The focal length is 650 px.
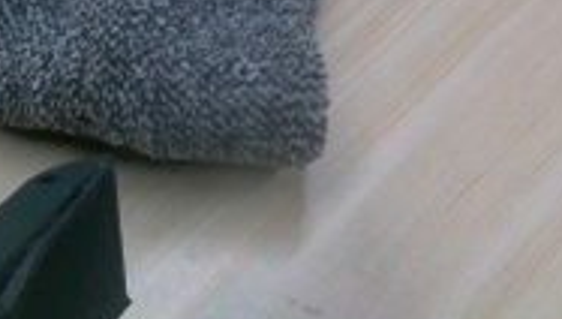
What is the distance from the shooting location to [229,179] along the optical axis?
0.513ft

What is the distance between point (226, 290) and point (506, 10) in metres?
0.128

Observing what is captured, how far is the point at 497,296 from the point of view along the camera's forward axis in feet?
0.483

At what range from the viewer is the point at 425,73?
0.183m

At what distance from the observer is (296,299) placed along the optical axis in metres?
0.141

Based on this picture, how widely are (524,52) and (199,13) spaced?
104mm

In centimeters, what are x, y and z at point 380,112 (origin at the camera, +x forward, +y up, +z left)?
(17.3, 1.2, -2.7)

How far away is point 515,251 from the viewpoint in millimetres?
154

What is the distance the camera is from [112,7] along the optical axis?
131 millimetres

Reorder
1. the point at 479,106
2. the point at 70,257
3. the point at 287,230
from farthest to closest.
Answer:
1. the point at 479,106
2. the point at 287,230
3. the point at 70,257

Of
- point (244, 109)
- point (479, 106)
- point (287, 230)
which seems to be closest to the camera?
point (244, 109)

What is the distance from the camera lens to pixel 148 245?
14.4 cm

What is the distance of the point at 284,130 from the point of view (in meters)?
0.132

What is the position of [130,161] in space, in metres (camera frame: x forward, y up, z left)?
(0.156, 0.000, 0.035)

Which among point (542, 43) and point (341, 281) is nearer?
point (341, 281)

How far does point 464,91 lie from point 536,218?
0.135 feet

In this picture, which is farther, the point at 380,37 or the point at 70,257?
the point at 380,37

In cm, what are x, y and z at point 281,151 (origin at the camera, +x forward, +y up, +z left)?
(13.5, 0.2, 0.0)

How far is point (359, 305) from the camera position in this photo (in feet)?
0.467

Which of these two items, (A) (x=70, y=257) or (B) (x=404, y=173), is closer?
(A) (x=70, y=257)

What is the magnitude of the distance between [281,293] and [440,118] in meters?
0.067

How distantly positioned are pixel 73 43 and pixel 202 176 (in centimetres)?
4.3

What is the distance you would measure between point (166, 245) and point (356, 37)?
0.083m
